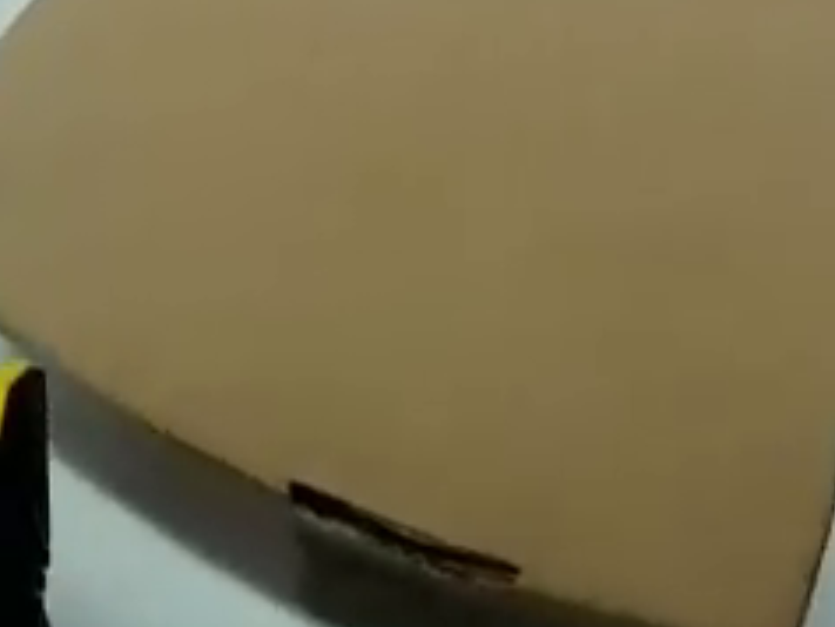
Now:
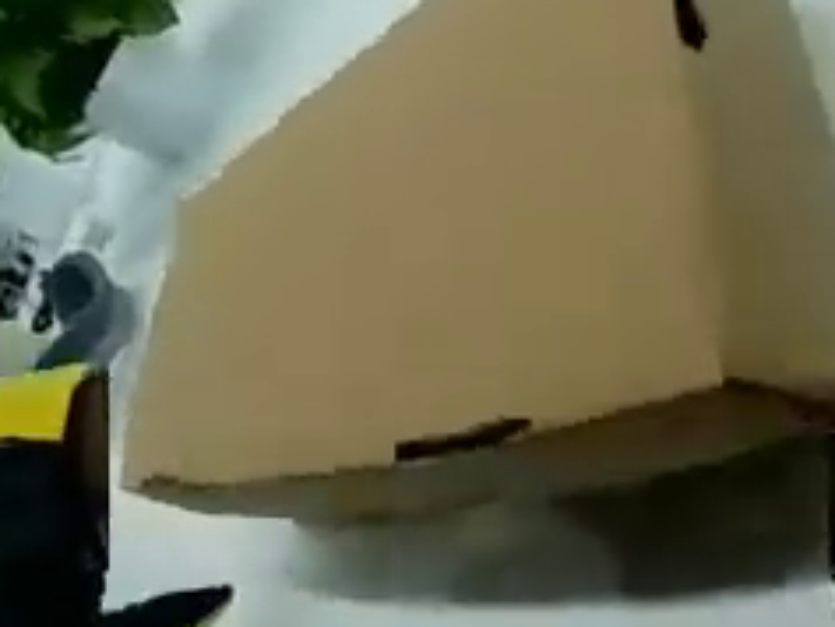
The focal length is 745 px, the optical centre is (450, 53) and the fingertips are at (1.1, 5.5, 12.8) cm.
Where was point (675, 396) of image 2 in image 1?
out of view
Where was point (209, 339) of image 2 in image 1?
[36, 113]
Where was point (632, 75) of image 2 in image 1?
[792, 209]
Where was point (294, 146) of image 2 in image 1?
out of view
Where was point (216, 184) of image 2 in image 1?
out of view
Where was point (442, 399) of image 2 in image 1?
[387, 473]
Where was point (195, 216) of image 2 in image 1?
out of view
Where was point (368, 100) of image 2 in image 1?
out of view
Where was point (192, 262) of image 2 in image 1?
[65, 8]
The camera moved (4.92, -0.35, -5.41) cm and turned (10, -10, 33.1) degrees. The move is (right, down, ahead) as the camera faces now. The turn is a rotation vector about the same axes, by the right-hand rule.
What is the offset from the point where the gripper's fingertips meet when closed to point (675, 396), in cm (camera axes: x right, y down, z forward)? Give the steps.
Same point in image 1: out of view, so can't triangulate
Depth: about 10.1 cm
Right of the camera: about 3.4 cm
Down from the camera: about 5.2 cm
From the fingertips = (right, down, depth) - fingertips = (3.4, 5.2, 10.1) - (1.1, 5.5, 12.8) = (2.3, -0.3, -2.7) cm
Between the fingers? maybe
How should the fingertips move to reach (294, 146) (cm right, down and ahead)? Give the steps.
Same point in image 1: out of view, so can't triangulate
Depth: about 28.0 cm
Right of the camera: about -6.0 cm
Down from the camera: about 3.6 cm
From the fingertips = (right, down, depth) - fingertips = (-6.0, 3.6, 28.0) - (1.1, 5.5, 12.8) = (-7.1, -1.9, 15.2) cm
Between the fingers? no
